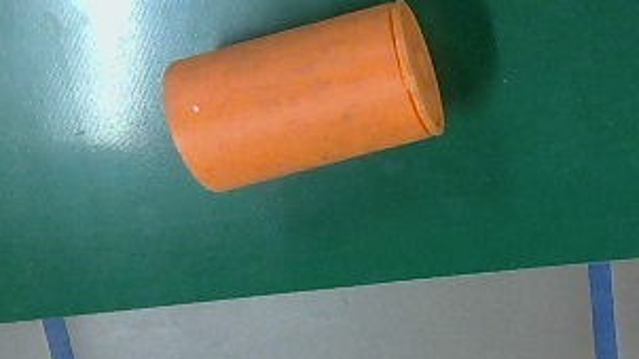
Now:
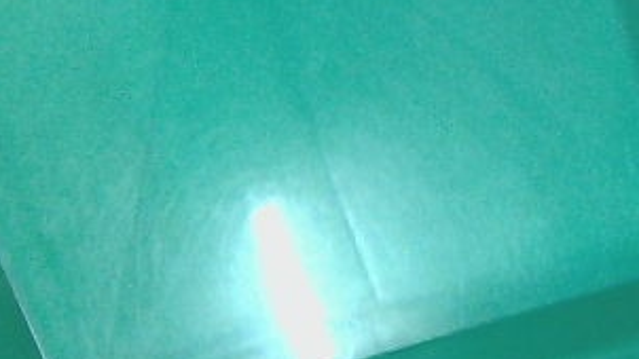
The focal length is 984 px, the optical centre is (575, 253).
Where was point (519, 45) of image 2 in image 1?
out of view
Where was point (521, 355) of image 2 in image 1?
out of view
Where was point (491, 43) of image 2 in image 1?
out of view
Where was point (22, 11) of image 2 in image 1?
out of view
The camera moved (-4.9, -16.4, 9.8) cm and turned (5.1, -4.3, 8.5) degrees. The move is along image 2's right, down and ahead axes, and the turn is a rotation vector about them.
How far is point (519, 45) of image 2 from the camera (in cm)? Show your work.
Match in image 1: out of view, so can't triangulate
Depth by eye ≈ 27.7 cm
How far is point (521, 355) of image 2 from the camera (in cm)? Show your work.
Match in image 1: out of view, so can't triangulate
Depth by eye ≈ 29.6 cm
